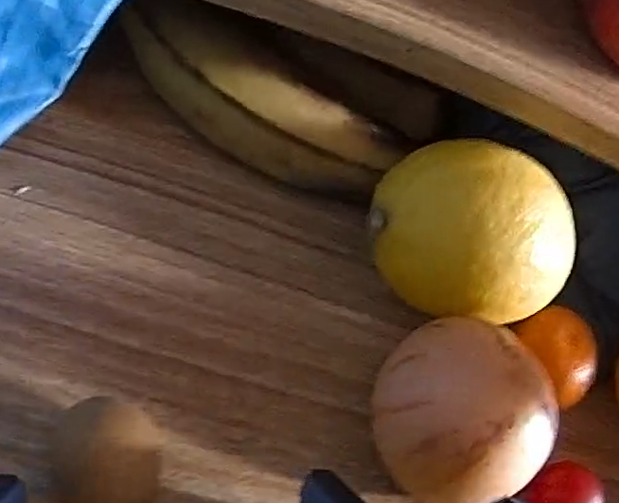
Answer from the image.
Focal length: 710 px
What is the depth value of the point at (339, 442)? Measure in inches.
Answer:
7.5 in
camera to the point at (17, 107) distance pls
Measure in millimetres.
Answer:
196 mm
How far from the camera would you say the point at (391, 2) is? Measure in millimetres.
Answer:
190 mm
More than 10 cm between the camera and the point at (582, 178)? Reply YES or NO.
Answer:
YES
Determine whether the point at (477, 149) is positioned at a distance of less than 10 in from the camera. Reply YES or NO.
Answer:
YES
